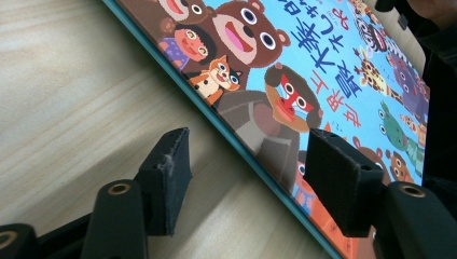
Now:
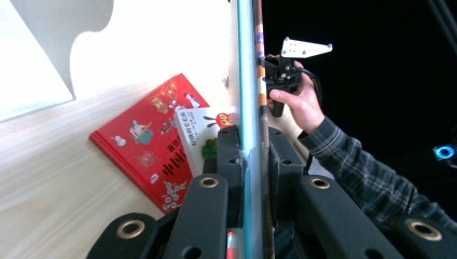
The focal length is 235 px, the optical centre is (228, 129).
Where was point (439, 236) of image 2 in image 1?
on the gripper
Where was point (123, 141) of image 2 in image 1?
out of view
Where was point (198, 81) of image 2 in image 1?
out of view
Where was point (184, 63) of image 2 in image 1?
out of view
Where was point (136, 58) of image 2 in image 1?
out of view
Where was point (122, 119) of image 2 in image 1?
out of view
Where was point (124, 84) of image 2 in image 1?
out of view
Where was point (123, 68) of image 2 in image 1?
out of view
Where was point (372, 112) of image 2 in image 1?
out of view
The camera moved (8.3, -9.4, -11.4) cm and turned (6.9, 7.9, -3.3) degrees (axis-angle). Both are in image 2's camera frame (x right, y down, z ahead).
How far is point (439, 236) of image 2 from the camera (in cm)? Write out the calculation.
Same point in image 1: it moves with the camera, so can't triangulate
Depth ≈ 5.2 cm
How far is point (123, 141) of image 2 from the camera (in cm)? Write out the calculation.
Same point in image 1: out of view, so can't triangulate
Depth ≈ 27.6 cm
